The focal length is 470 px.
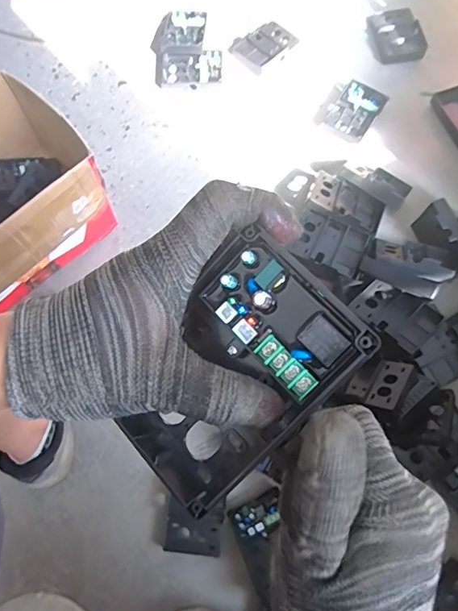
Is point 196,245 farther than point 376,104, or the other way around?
point 376,104

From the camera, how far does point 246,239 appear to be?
0.232 m

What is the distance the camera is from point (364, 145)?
88.4cm

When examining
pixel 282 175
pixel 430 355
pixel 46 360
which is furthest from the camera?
pixel 282 175

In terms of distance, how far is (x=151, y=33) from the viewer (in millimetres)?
953

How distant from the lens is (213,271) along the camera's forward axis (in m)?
0.235

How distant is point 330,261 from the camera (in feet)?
2.547

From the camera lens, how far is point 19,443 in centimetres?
60.1

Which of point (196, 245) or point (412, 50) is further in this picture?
point (412, 50)

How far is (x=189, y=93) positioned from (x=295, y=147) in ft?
0.755

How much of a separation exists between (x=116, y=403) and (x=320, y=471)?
0.093 m

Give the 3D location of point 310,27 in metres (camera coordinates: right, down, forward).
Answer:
(0.170, -0.579, 0.960)

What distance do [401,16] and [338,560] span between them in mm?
1072

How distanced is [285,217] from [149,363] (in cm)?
9.4

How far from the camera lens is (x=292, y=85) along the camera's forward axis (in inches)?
35.81

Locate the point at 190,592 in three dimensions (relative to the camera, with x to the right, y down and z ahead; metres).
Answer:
(-0.055, 0.414, 0.678)

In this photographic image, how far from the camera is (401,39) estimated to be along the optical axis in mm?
933

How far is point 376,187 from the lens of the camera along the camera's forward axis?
805 mm

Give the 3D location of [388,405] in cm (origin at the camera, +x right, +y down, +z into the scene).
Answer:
(22.1, 13.9, 65.1)

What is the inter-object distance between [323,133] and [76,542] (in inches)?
32.19

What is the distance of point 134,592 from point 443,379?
56.8 cm

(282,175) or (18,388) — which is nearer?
(18,388)

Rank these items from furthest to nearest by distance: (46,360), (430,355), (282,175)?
(282,175) → (430,355) → (46,360)
